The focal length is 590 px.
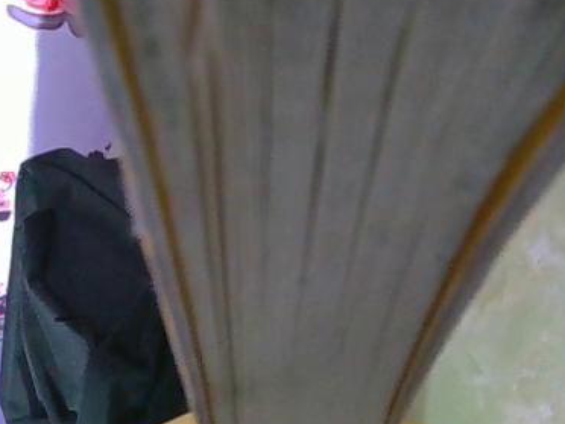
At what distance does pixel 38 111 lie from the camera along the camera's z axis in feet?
1.967

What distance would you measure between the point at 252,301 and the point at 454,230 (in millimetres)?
18

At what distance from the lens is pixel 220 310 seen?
1.98 inches

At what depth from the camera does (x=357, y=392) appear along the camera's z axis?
53 mm

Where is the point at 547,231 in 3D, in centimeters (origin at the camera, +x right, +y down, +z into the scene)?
(11.2, 0.8, 25.1)

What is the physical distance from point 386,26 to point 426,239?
0.018 metres

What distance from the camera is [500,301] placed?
0.871 ft

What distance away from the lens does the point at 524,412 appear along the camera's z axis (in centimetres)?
25.3

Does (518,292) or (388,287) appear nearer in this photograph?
(388,287)

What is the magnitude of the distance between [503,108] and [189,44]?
26 mm

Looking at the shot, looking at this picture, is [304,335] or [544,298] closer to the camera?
[304,335]

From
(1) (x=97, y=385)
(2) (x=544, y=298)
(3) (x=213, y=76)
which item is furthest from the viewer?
(1) (x=97, y=385)

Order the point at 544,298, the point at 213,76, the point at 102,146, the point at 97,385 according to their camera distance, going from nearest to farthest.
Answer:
the point at 213,76 < the point at 544,298 < the point at 97,385 < the point at 102,146

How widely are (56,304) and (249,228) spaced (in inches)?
15.65

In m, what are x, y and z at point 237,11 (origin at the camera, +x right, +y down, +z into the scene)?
(-0.003, -0.015, 0.044)

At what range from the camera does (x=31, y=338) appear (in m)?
0.453

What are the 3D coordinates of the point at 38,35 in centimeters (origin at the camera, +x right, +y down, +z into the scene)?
(-22.2, -16.0, 52.8)

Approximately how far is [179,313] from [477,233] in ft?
0.087

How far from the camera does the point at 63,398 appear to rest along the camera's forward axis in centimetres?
44.5

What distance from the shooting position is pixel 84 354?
39.8 centimetres

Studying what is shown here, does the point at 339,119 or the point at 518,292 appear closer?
the point at 339,119

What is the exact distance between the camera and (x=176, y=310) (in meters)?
0.052

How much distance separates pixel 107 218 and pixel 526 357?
0.299m
